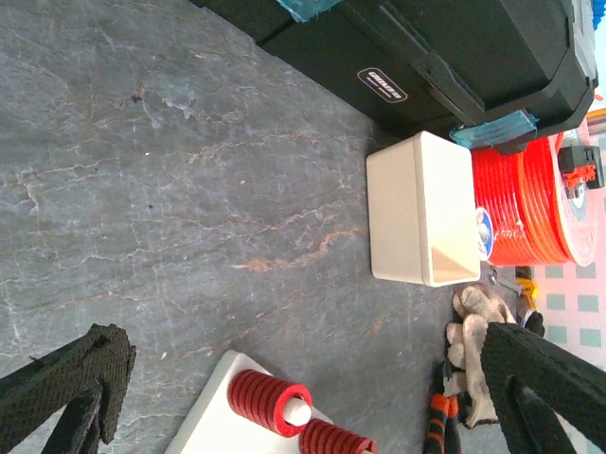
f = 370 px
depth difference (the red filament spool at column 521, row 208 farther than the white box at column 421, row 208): 154 millimetres
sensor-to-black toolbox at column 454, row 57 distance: 297 millimetres
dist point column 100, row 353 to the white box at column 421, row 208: 304 millimetres
